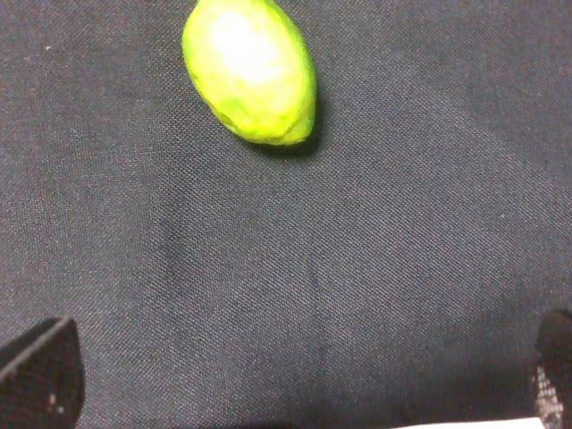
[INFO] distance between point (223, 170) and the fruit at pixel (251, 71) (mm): 76
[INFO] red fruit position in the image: Not visible
